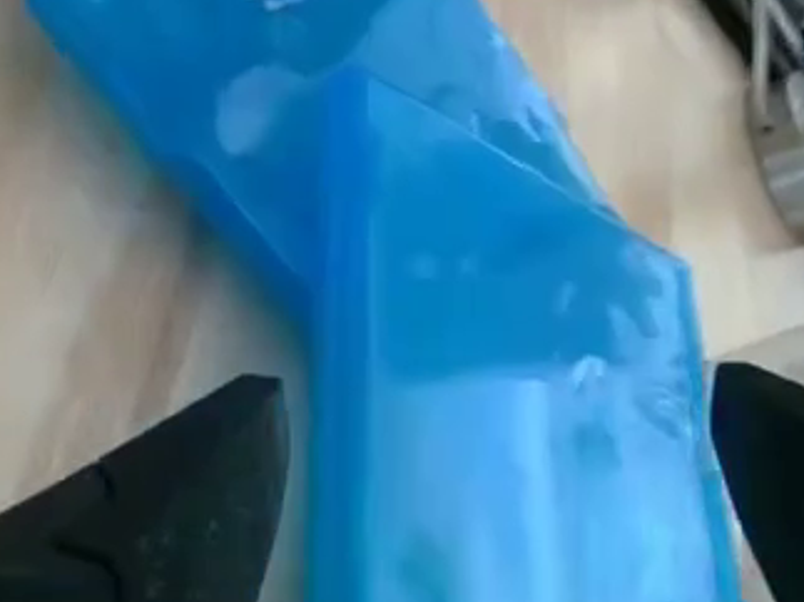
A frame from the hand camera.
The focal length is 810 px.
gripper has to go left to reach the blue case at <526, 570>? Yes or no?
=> no
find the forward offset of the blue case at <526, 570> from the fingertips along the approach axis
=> 4.2 cm
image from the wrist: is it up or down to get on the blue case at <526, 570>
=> down
